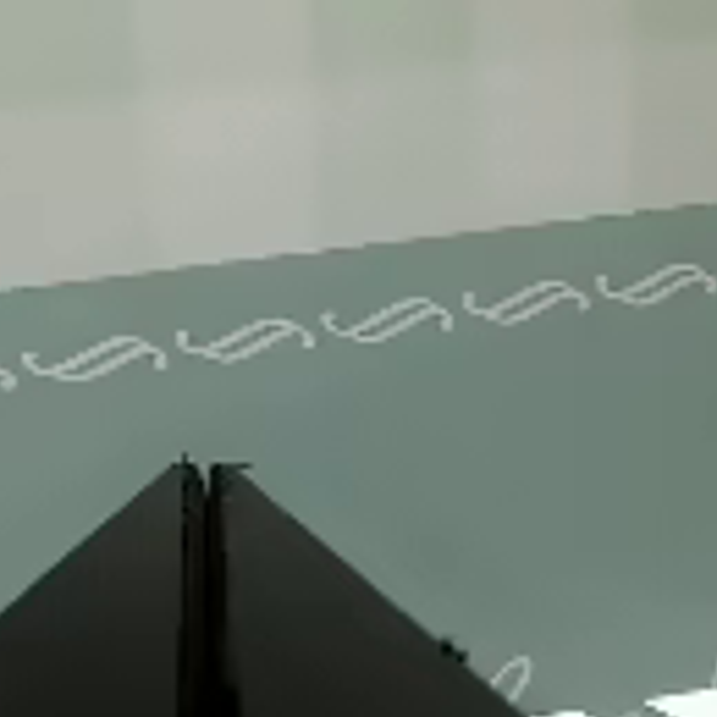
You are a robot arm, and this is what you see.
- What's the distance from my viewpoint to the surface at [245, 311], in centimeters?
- 30.5 centimeters
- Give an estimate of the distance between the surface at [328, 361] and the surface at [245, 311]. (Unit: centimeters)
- 2.4 centimeters
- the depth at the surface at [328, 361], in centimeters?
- 31.3 centimeters
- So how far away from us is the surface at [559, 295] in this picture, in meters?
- 0.329 meters
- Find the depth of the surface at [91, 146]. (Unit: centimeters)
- 28.6 centimeters
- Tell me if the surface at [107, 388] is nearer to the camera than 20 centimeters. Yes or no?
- no
